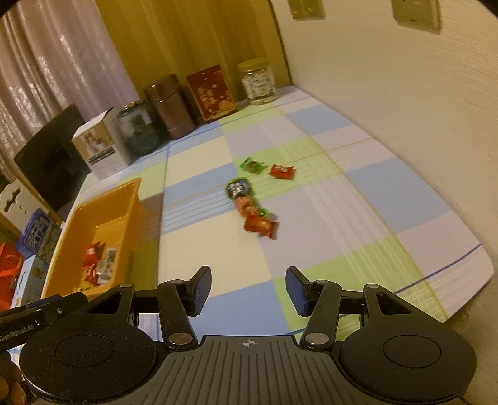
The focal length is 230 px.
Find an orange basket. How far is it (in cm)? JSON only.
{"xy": [109, 220], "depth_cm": 48.4}
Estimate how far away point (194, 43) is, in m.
0.565
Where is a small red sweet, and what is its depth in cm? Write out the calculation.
Position in the image: (279, 172)
Edge pixels: (270, 170), (294, 173)
Size in the image = sqrt((294 - 270)^2 + (173 - 170)^2) = 24 px
Actual size ≈ 4.3 cm
Depth = focal length * actual size / size in the image = 230 * 4.3 / 24 = 41.2 cm
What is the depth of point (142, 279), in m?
0.347
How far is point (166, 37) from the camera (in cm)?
52.7
